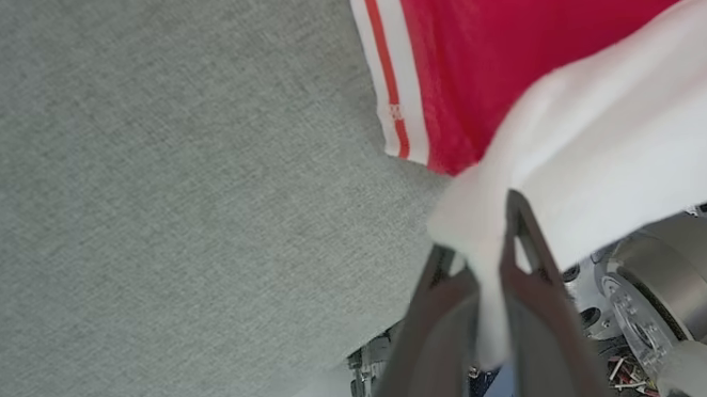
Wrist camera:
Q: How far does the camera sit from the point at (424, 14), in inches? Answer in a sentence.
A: The point at (424, 14) has a depth from the camera of 6.8 inches.
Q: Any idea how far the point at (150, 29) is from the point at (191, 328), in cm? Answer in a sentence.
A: The Euclidean distance from the point at (150, 29) to the point at (191, 328) measures 10.7 centimetres.
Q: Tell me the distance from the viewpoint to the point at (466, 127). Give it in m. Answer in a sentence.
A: In this image, the depth of the point at (466, 127) is roughly 0.189 metres.
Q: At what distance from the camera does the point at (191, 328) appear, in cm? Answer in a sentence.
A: The estimated depth of the point at (191, 328) from the camera is 21.3 centimetres.
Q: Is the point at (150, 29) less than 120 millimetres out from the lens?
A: nope
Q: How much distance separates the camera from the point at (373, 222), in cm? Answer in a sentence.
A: The camera is separated from the point at (373, 222) by 20.3 centimetres.
